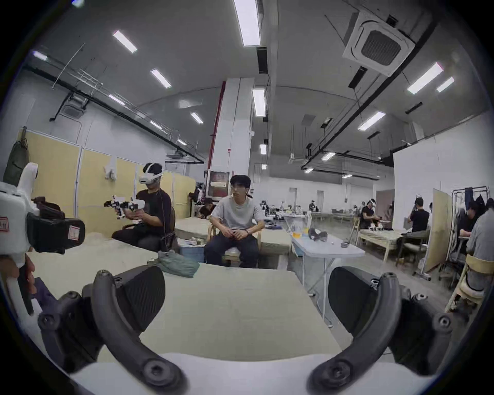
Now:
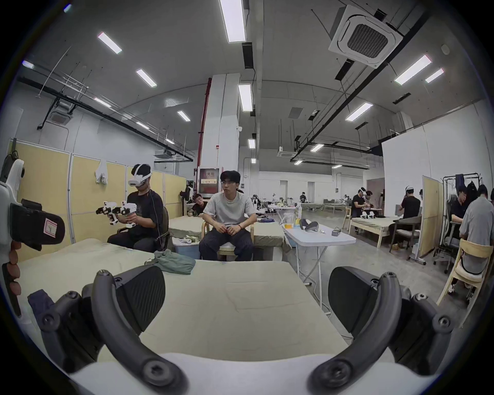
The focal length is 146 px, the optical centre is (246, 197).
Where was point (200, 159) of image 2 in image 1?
[211, 161]
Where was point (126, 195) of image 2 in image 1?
[135, 192]
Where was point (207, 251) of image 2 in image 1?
[212, 254]
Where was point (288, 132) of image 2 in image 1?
[300, 139]
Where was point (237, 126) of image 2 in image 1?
[249, 131]
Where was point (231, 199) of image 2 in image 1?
[240, 204]
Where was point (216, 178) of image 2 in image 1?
[226, 181]
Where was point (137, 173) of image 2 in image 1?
[148, 172]
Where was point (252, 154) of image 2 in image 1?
[263, 160]
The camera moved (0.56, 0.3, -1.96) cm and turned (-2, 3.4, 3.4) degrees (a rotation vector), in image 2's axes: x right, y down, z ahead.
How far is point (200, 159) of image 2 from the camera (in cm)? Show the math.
Same point in image 1: (211, 161)
Lens distortion: small
Without the rotation = (211, 161) rotated by (2, -3.4, -3.4) degrees = (199, 157)
Disparity in y = 157 − 159 = -2 px, too small to triangulate
Depth ≈ 411.6 cm
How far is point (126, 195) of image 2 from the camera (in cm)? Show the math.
Same point in image 1: (135, 192)
Lens distortion: too large to triangulate
Depth ≈ 175.3 cm
